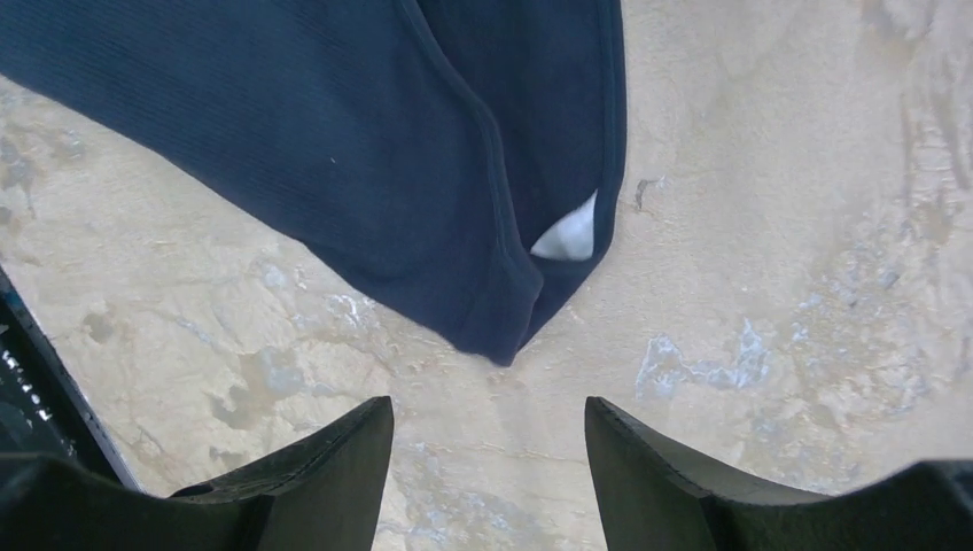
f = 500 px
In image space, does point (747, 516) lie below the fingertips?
Yes.
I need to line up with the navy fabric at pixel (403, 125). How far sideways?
Left 3.0 centimetres.
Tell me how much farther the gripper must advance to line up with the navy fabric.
8.6 centimetres.
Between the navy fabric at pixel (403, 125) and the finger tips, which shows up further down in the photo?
The finger tips.
